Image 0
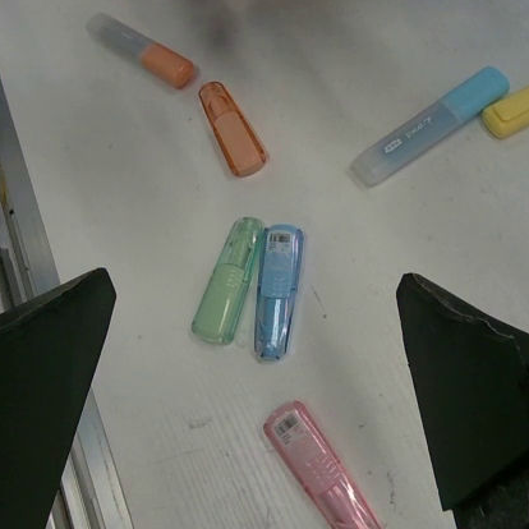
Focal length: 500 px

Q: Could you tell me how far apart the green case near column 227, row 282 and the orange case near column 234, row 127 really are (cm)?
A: 11.5cm
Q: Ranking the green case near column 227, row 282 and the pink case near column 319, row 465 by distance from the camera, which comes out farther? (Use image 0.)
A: The green case
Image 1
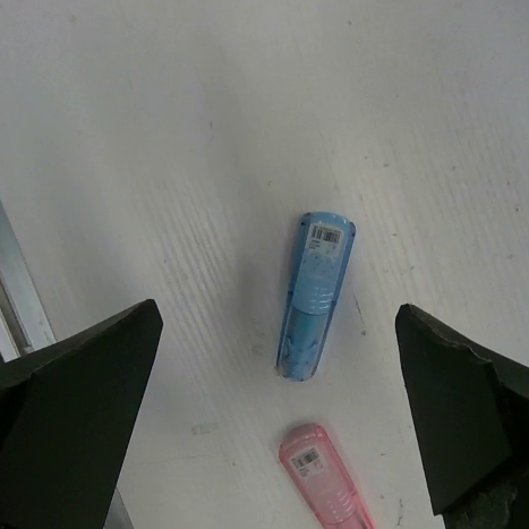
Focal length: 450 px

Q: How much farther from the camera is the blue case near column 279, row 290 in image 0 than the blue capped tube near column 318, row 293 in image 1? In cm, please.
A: 9.6cm
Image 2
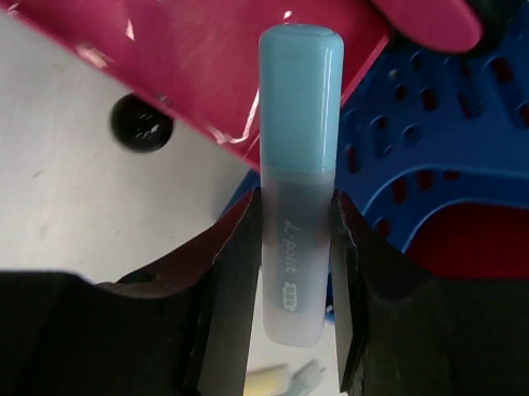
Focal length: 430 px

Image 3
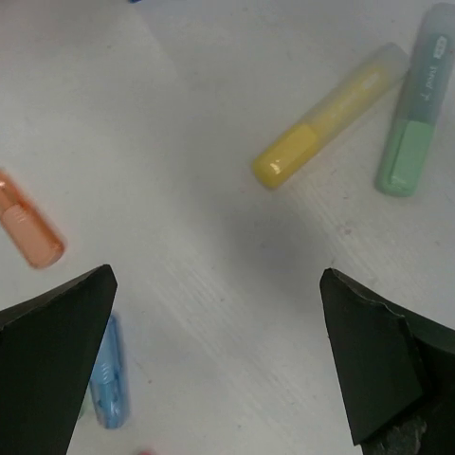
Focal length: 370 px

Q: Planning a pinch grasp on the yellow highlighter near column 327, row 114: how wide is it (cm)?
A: 2.3cm
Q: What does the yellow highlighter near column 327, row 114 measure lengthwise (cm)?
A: 12.1cm
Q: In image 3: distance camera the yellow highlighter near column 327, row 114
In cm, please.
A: 23.6cm
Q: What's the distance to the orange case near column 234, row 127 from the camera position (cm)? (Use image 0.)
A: 36.1cm
